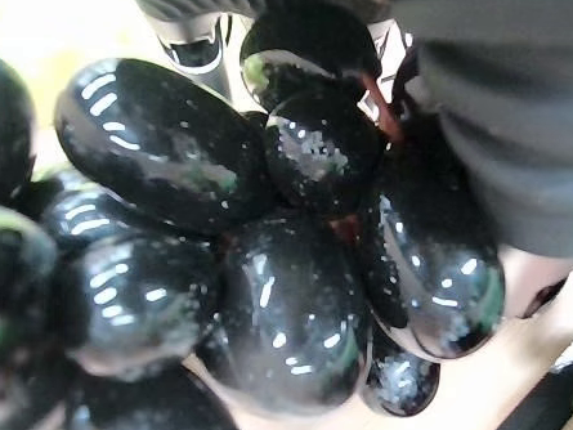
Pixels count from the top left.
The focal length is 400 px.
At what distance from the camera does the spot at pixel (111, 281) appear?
The depth is 62 mm.
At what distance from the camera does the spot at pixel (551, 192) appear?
59 mm, roughly.
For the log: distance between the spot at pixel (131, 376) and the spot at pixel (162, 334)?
About 10 mm apart.
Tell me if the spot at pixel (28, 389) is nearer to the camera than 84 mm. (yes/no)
Yes
